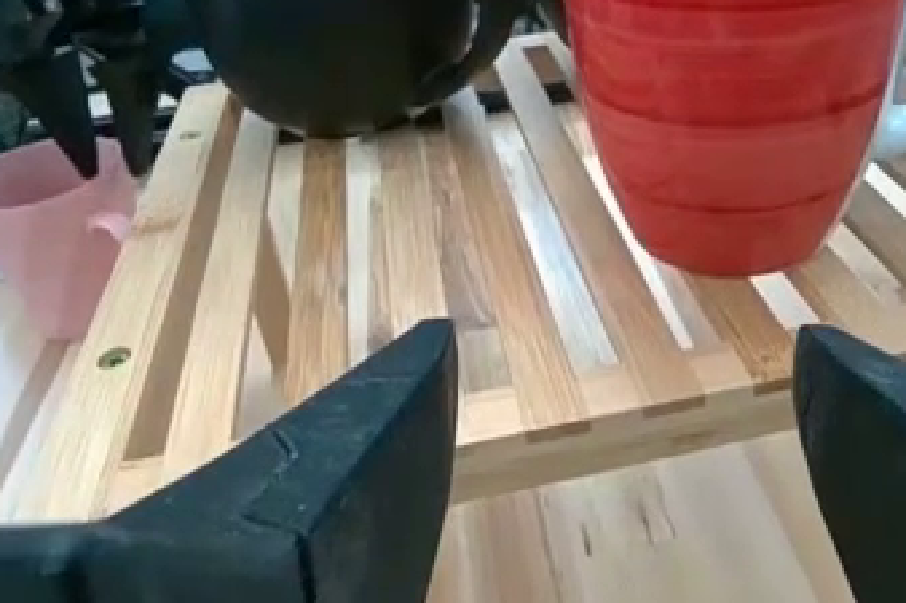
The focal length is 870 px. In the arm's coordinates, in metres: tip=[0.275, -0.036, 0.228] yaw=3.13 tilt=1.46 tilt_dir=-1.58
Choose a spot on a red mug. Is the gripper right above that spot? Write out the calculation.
Red mug: at (743, 46)
Where the gripper would land: below the picture
Error right in the picture ≈ 0.033 m
Error up in the picture ≈ 0.100 m
Picture right, in the arm's axes = (cos(yaw), sin(yaw)) = (cos(3.13), sin(3.13)) = (-1.000, 0.012)
Picture up, in the arm's axes = (-sin(yaw), cos(yaw)) = (-0.012, -1.000)
Move = error right × picture right + error up × picture up = 0.033 × (-1.000, 0.012) + 0.100 × (-0.012, -1.000) = (-0.034, -0.100) m
Target = tip + move = (0.275, -0.036) + (-0.034, -0.100) = (0.241, -0.136) m
Length of the move = √((-0.034)² + (-0.100)²) = 0.106 m
Lined up (within 0.02 m)? 0.106 ≥ 0.02, so no
